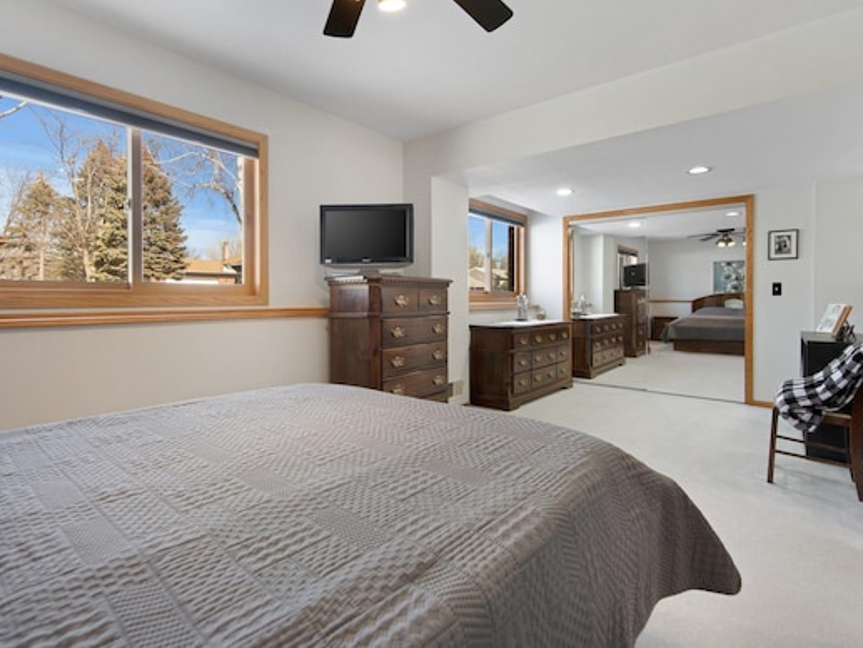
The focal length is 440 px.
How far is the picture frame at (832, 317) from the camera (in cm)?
343.8
